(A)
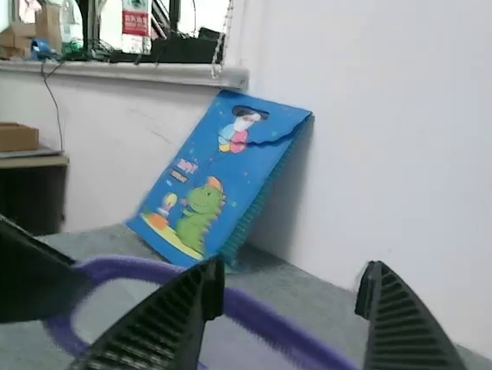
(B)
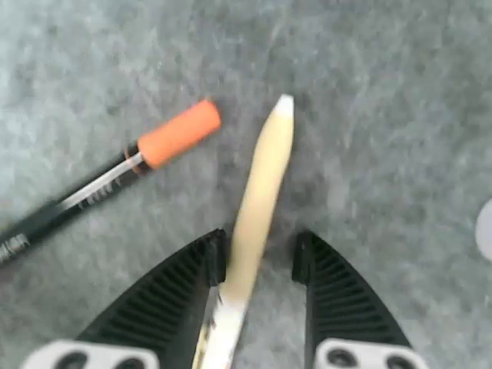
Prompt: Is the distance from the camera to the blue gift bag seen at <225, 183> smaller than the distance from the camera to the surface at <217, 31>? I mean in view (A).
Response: Yes.

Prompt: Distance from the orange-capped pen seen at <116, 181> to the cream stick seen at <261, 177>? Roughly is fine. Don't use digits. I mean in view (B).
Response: Fifty-one millimetres.

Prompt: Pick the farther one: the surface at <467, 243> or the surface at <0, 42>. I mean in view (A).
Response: The surface at <0, 42>.

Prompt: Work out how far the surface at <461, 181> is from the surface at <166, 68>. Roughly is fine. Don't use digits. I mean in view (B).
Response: One hundred four millimetres.

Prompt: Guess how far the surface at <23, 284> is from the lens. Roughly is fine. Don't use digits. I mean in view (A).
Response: One hundred twenty-six millimetres.

